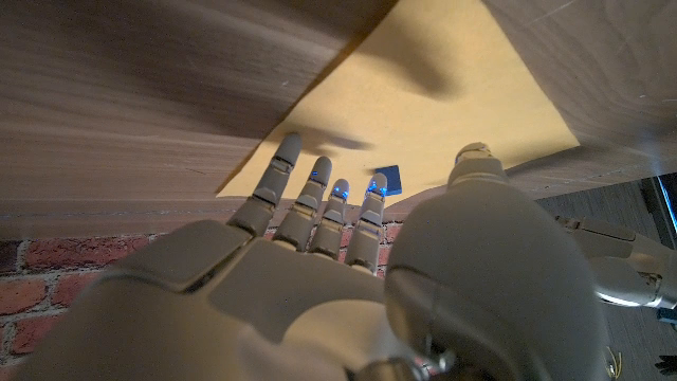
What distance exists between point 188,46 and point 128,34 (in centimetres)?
2.0

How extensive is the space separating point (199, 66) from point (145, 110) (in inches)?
2.16

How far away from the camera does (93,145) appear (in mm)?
166

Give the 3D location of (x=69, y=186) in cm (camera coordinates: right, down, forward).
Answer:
(-27.0, -1.1, 23.2)

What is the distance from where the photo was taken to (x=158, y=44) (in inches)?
3.82

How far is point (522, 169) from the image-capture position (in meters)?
0.364

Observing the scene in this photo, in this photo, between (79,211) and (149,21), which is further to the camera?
(79,211)

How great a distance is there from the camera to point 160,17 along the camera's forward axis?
8.6cm

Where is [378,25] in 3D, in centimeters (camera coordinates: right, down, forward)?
(1.5, -6.6, 9.7)

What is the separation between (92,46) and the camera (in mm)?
94

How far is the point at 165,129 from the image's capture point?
158 millimetres

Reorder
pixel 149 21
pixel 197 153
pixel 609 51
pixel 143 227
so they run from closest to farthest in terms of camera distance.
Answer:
pixel 149 21 → pixel 609 51 → pixel 197 153 → pixel 143 227

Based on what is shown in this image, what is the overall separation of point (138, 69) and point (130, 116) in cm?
4.7

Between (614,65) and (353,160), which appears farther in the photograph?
(353,160)

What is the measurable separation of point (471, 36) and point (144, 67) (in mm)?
149

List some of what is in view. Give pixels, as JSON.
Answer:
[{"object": "sheet", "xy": [424, 116]}]

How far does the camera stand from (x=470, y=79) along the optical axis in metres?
0.136

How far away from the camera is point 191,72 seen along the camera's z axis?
0.113 metres
